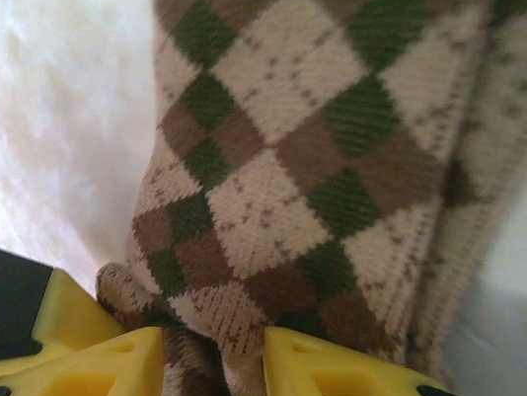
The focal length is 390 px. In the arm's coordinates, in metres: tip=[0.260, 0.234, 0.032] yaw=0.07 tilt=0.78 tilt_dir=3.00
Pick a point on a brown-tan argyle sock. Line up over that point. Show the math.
Brown-tan argyle sock: at (315, 79)
Spot straight below the gripper: (227, 337)
Error right in the picture ~ 0.012 m
Error up in the picture ~ 0.061 m
Picture right, in the arm's axes = (cos(yaw), sin(yaw)) = (cos(0.07), sin(0.07)) = (0.998, 0.070)
Picture up, in the arm's axes = (-sin(yaw), cos(yaw)) = (-0.070, 0.998)
Move = error right * picture right + error up * picture up = 0.012 * (0.998, 0.070) + 0.061 * (-0.070, 0.998) = (0.008, 0.062) m
Target = tip + move = (0.260, 0.234) + (0.008, 0.062) = (0.268, 0.296) m
Distance to move = sqrt(0.008**2 + 0.062**2) = 0.063 m
Lined up to begin with (within 0.02 m)? 0.063 >= 0.02, so no
